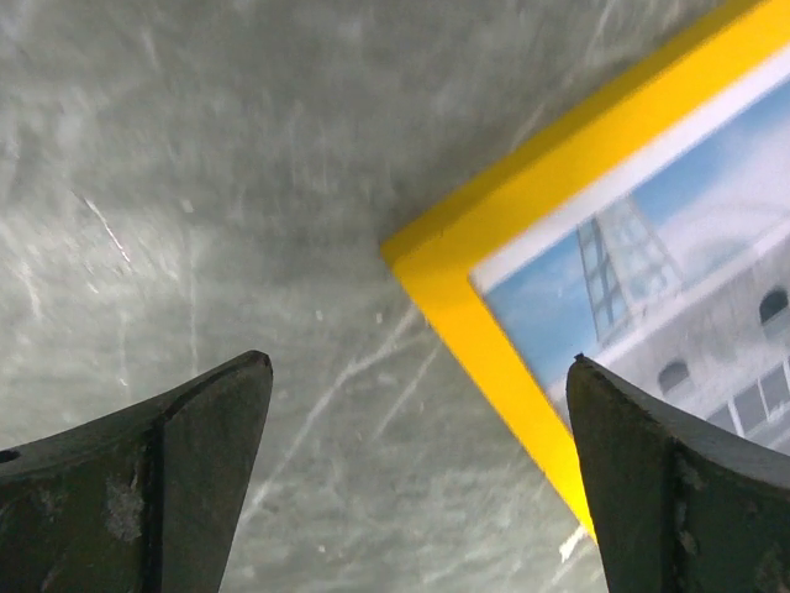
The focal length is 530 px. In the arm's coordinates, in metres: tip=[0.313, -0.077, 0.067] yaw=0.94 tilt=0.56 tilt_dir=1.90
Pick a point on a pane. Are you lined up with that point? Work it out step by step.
Pane: at (746, 402)
Going straight down, the gripper lands at: (368, 281)
Offset right in the picture ≈ 0.202 m
Offset up in the picture ≈ -0.092 m
Picture right, in the arm's axes = (cos(yaw), sin(yaw)) = (cos(0.94), sin(0.94)) = (0.590, 0.808)
Picture up, in the arm's axes = (-sin(yaw), cos(yaw)) = (-0.808, 0.590)
Move = offset right × picture right + offset up × picture up = 0.202 × (0.590, 0.808) + (-0.092) × (-0.808, 0.590) = (0.194, 0.109) m
New position = tip + move = (0.313, -0.077) + (0.194, 0.109) = (0.507, 0.032) m
Distance to move = √(0.194² + 0.109²) = 0.223 m
Lined up (within 0.02 m)? 0.223 ≥ 0.02, so no
